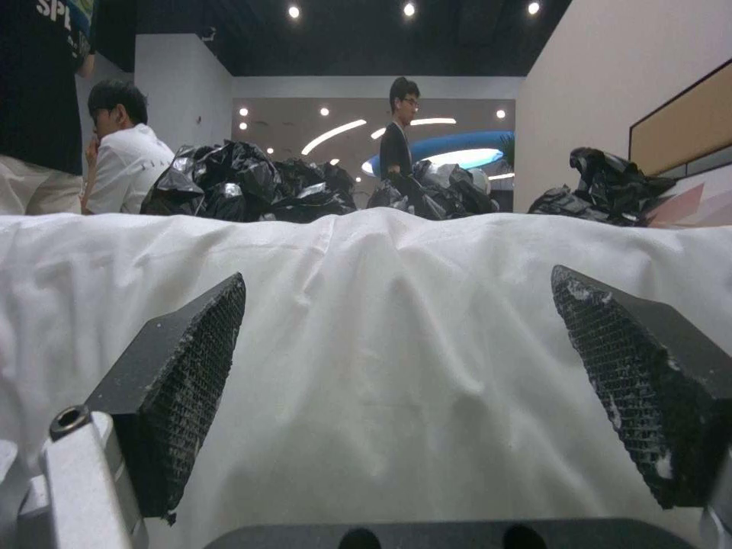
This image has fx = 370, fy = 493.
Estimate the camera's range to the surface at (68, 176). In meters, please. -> 1.027 m from the camera.
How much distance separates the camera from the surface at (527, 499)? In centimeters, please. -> Estimated at 14.5 cm.
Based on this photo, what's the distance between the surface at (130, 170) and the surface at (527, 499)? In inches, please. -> They're about 59.4 in apart.
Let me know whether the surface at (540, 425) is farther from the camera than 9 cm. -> yes
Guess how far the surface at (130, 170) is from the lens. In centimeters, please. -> It's roughly 130.0 cm from the lens.
